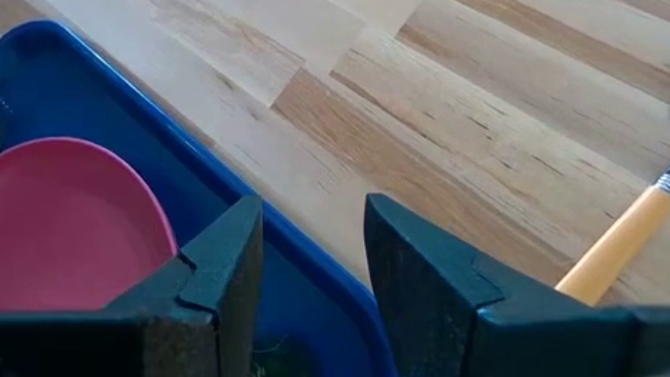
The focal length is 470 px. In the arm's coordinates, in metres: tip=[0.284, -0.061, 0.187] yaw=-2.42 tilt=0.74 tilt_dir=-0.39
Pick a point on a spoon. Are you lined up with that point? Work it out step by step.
Spoon: at (663, 203)
Where the gripper would land, going straight down: (414, 249)
Gap right in the picture ≈ 0.130 m
Gap up in the picture ≈ 0.022 m
Picture right, in the arm's axes = (cos(yaw), sin(yaw)) = (cos(-2.42), sin(-2.42)) = (-0.751, -0.661)
Picture up, in the arm's axes = (-sin(yaw), cos(yaw)) = (0.661, -0.751)
Move = gap right * picture right + gap up * picture up = 0.130 * (-0.751, -0.661) + 0.022 * (0.661, -0.751) = (-0.083, -0.102) m
New position = tip + move = (0.284, -0.061) + (-0.083, -0.102) = (0.201, -0.163) m
Distance to move = sqrt((-0.083)^2 + (-0.102)^2) = 0.132 m
Lined up (within 0.02 m)? 0.132 >= 0.02, so no
